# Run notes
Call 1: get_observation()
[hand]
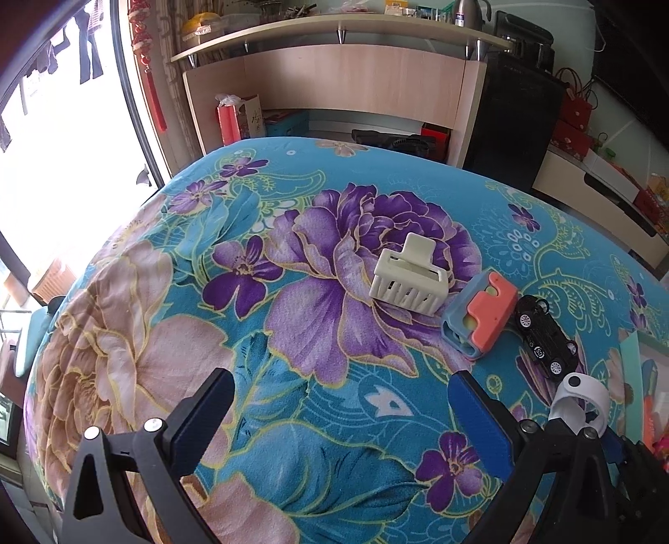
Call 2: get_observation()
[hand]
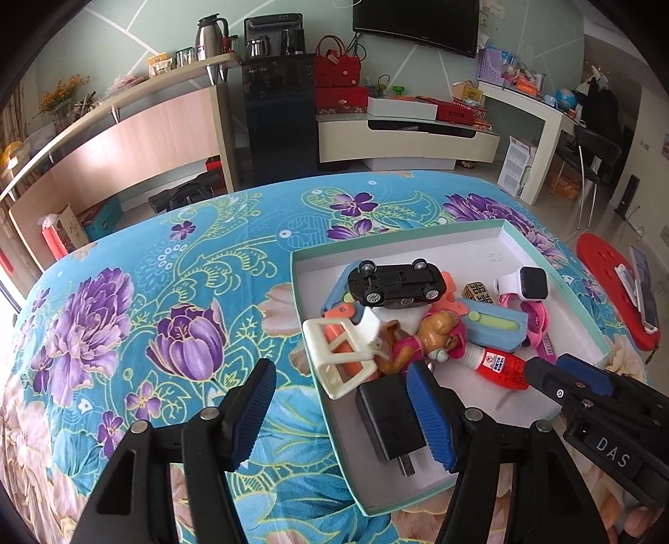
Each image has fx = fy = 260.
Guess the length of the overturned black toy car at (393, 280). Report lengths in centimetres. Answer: 7
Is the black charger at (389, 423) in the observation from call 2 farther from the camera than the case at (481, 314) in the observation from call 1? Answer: no
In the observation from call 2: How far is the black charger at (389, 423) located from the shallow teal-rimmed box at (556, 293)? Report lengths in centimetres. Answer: 26
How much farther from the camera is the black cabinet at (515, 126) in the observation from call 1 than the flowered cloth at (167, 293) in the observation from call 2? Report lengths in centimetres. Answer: 48
